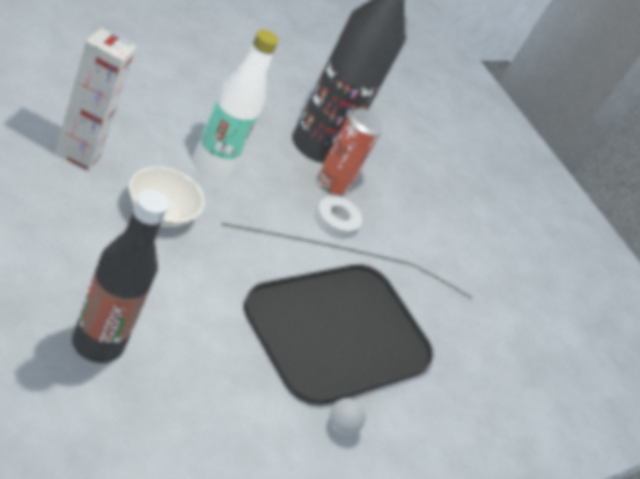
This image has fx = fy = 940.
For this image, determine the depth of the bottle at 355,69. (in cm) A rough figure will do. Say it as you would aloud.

One hundred thirty-two centimetres

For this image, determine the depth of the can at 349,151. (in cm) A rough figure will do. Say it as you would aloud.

One hundred thirty-four centimetres

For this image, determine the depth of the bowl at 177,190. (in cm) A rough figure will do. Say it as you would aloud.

One hundred twenty-six centimetres

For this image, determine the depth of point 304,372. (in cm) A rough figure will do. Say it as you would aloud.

One hundred fifteen centimetres

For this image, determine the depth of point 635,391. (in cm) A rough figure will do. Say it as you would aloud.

One hundred thirty-six centimetres

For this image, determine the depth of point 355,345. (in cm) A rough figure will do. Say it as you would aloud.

One hundred twenty-one centimetres

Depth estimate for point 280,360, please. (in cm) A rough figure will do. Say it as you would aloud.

One hundred fifteen centimetres

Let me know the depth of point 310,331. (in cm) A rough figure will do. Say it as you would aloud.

One hundred twenty centimetres

